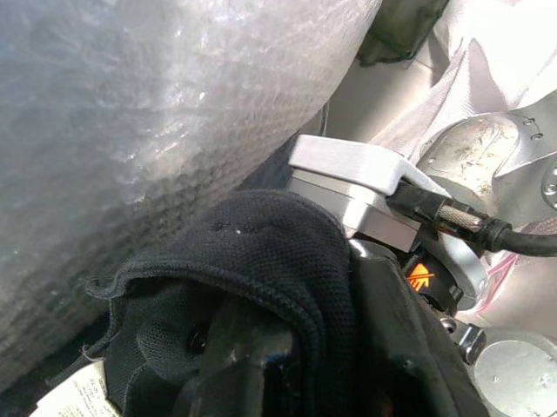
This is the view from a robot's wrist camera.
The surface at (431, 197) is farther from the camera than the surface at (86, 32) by 0.04 m.
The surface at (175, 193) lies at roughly 0.13 m from the camera.
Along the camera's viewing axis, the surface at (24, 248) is 0.09 m out.
